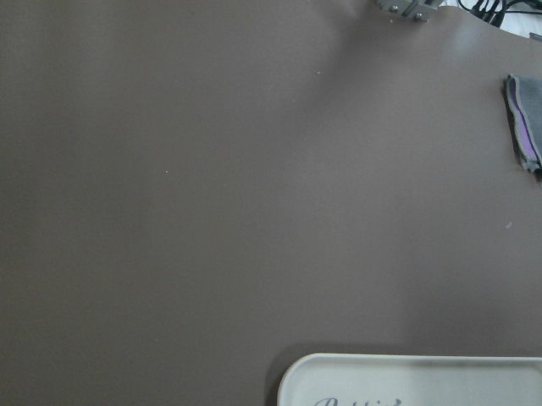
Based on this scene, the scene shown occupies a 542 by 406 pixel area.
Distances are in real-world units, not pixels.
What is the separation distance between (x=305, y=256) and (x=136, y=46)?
0.780 ft

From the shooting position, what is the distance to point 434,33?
472 millimetres

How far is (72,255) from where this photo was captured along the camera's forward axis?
290 mm

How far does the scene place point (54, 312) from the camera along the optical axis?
277mm

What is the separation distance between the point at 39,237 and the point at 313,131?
0.821 ft

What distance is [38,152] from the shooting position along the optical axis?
29.9 cm

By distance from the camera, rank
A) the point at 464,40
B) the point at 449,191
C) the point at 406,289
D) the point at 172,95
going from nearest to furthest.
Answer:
1. the point at 172,95
2. the point at 406,289
3. the point at 449,191
4. the point at 464,40

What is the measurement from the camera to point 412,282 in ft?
1.24

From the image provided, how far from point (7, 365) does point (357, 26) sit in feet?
1.46

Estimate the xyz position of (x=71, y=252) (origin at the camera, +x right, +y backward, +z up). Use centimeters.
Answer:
(-14.7, -29.0, -3.5)

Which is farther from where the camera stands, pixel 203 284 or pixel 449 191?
pixel 449 191

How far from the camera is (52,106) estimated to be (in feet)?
1.02

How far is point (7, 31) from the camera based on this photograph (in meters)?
0.31

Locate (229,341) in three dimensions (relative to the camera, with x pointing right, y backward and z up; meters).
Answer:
(-0.033, -0.311, -0.107)

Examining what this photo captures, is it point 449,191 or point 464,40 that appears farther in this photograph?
point 464,40

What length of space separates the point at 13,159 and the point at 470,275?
424 millimetres

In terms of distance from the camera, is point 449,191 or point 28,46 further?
point 449,191

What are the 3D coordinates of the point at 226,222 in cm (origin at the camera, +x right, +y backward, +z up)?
(-3.8, -33.3, -1.4)

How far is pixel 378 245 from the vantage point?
1.234ft

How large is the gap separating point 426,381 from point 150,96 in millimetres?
352

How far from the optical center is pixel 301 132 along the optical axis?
379 millimetres

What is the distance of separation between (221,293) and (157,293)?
0.05 metres

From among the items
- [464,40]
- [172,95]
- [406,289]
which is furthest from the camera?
[464,40]
